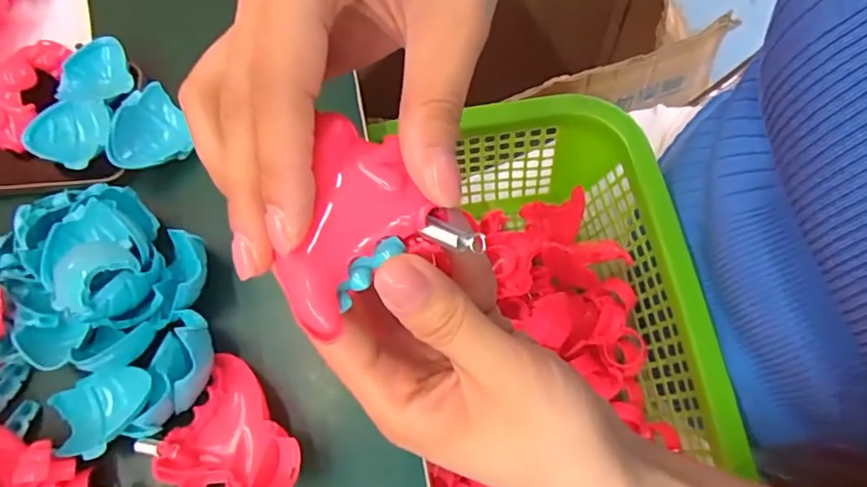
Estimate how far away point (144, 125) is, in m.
0.29
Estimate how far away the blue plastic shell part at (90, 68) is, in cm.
31.3
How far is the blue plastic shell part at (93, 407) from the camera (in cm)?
25.5
